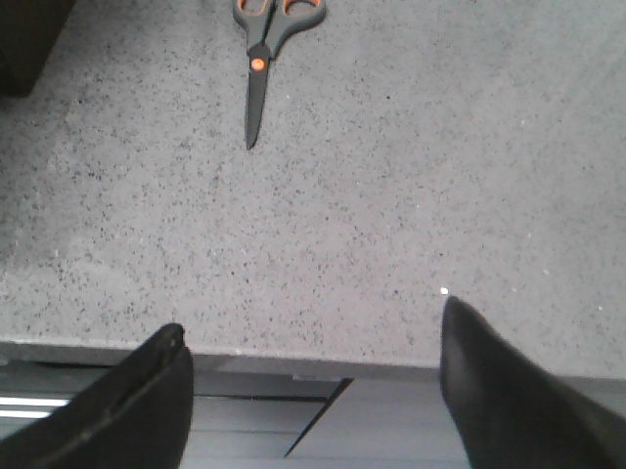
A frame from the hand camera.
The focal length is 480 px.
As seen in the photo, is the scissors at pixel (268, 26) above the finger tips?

yes

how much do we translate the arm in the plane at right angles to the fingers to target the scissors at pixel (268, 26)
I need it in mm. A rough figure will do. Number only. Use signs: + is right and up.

-41, +83

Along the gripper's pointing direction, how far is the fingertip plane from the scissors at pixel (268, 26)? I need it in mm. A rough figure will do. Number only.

347

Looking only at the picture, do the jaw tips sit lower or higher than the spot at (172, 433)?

higher

